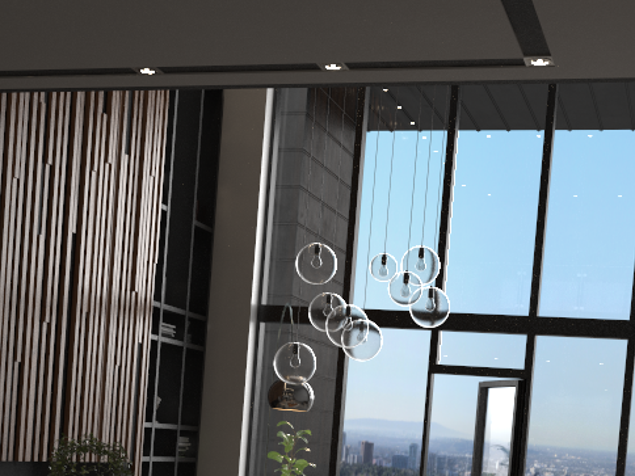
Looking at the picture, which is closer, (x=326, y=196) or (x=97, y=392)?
(x=97, y=392)

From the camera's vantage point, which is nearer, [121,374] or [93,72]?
[93,72]

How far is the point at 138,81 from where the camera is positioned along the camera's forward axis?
474 cm

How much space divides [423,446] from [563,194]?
8.22 feet

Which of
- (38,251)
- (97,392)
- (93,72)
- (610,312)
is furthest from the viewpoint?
(610,312)

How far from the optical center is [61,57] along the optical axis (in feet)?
14.8

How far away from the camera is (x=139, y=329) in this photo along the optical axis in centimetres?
920

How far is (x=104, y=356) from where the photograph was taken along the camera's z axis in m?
8.66

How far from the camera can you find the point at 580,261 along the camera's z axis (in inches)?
399

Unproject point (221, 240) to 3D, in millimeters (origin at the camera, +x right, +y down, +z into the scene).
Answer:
(-896, 36, 10947)

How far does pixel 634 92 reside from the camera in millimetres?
10277

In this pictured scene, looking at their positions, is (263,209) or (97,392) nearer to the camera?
(97,392)

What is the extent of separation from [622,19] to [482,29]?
439mm

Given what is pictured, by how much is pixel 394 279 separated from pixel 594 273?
168 inches

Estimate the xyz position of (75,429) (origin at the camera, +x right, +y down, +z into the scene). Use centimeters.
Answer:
(-175, 136, 824)

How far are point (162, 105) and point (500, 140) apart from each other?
3.02 metres

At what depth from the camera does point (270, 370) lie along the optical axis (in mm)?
10843

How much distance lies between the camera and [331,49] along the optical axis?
4.17m

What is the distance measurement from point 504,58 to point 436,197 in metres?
6.57

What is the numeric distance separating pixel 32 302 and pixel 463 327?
4.07 metres

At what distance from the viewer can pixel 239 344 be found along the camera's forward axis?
10704mm

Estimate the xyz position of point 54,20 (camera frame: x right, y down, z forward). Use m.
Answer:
(-0.88, -0.71, 4.13)

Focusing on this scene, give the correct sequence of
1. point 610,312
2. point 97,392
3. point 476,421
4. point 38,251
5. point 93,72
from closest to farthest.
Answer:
1. point 93,72
2. point 38,251
3. point 97,392
4. point 610,312
5. point 476,421
